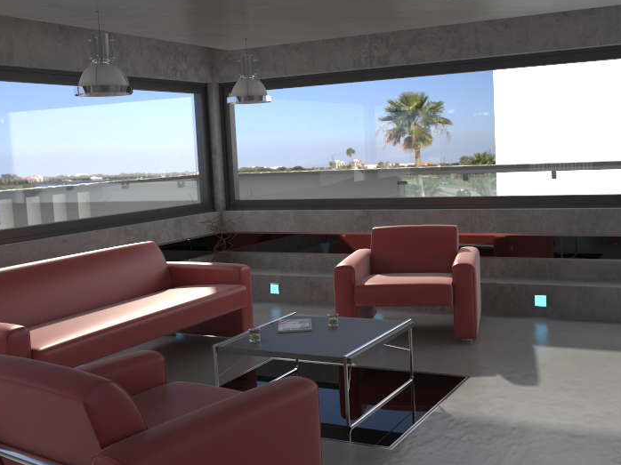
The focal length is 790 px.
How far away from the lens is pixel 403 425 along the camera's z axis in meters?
4.64

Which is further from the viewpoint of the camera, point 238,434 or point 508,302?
point 508,302

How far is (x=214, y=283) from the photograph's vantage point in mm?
6948

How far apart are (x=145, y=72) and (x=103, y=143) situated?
2.93 ft

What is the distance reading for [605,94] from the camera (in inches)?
285

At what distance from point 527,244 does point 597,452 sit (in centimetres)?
372

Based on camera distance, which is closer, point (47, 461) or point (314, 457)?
point (47, 461)

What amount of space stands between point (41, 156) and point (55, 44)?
101 cm

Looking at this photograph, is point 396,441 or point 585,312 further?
point 585,312

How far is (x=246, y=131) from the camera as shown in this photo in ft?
30.3

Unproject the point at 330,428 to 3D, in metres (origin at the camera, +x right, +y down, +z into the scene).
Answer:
(0.12, 1.15, 4.66)

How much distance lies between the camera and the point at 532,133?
300 inches

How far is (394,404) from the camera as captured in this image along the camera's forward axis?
16.5 ft

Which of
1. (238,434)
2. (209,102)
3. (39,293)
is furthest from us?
(209,102)

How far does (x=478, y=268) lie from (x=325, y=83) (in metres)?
2.98

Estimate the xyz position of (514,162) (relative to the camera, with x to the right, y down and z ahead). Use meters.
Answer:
(2.03, -0.70, 7.75)

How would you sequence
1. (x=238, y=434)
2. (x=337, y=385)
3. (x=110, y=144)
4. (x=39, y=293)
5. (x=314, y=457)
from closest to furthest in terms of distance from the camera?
(x=238, y=434) < (x=314, y=457) < (x=337, y=385) < (x=39, y=293) < (x=110, y=144)

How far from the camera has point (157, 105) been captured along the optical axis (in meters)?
8.54

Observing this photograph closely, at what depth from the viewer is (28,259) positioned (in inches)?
271

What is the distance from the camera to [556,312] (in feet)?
23.4

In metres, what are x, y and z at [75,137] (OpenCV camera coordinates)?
(-2.22, -0.90, 7.54)

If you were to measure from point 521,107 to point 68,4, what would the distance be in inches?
174

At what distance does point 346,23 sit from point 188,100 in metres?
3.15
